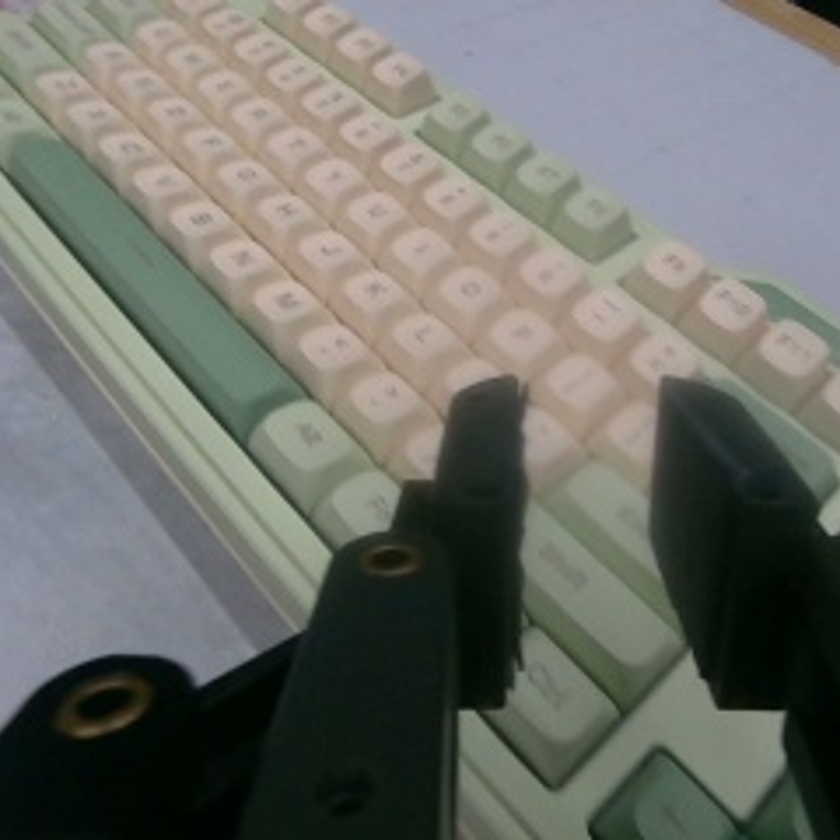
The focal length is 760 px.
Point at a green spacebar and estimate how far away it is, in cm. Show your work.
Pixel: (197, 334)
Endpoints: (119, 305), (172, 255)
Size in the image = sqrt((172 - 119)**2 + (305 - 255)**2) = 73 px
Actual size ~ 1.7 cm
Depth = focal length * actual size / size in the image = 760 * 1.7 / 73 = 17.7 cm
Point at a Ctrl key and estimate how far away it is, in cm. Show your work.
Pixel: (558, 715)
Endpoints: (511, 739), (580, 670)
Size in the image = sqrt((580 - 511)**2 + (739 - 670)**2) = 98 px
Actual size ~ 1.7 cm
Depth = focal length * actual size / size in the image = 760 * 1.7 / 98 = 13.2 cm
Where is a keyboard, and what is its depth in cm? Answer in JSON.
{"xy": [295, 236], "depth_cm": 19.8}
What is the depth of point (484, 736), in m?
0.133
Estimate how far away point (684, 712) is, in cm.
14.0
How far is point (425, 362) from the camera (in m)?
0.175
